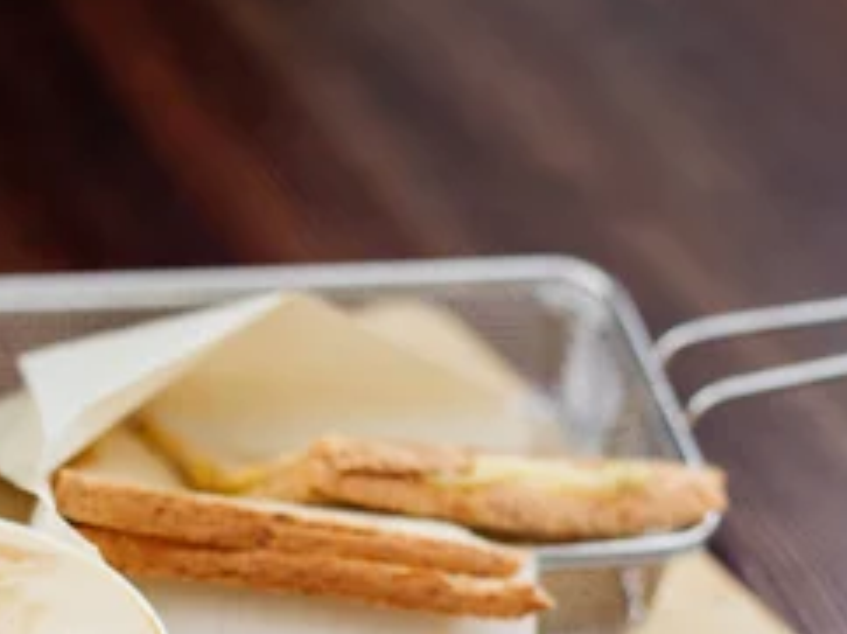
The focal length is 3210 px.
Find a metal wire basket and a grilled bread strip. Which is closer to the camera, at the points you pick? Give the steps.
Metal wire basket: pixel (488, 299), depth ≈ 75.7 cm
Grilled bread strip: pixel (470, 485), depth ≈ 66.9 cm
Compare the depths: 66.9 < 75.7
Answer: grilled bread strip
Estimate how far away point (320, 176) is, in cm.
83.0
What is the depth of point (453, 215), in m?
0.82
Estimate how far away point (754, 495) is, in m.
0.75
